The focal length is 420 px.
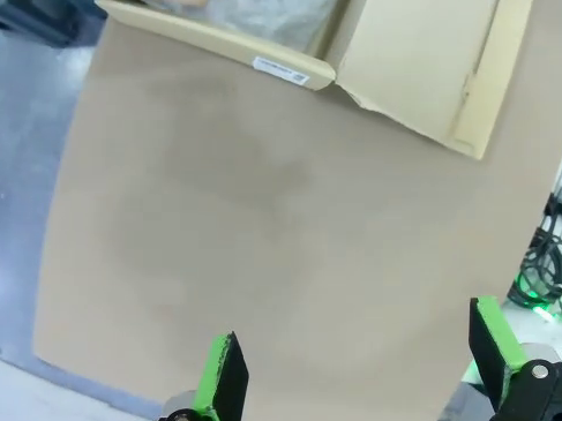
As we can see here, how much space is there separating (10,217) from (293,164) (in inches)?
52.01

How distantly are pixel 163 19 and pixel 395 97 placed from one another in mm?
218

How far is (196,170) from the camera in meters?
0.45

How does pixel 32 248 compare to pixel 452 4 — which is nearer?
pixel 452 4

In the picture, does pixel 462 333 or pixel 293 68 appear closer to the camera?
pixel 293 68

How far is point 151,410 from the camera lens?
153.4 centimetres

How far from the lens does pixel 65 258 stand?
1.491 ft

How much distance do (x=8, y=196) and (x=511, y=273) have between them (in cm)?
152.9

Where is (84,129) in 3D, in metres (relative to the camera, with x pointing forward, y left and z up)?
(0.425, 0.217, 0.090)

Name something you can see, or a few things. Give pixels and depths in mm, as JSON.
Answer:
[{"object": "box", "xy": [429, 39], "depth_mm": 376}]

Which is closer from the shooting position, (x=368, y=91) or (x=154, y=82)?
(x=368, y=91)

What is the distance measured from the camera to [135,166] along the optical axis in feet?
1.44

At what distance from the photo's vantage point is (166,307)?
481 millimetres

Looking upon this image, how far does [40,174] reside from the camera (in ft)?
4.23

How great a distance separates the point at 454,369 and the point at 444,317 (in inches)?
3.86

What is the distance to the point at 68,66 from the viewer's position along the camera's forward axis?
1221 mm

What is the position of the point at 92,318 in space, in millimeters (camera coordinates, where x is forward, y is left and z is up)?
(475, 235, -134)

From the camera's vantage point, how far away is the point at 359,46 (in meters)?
0.32
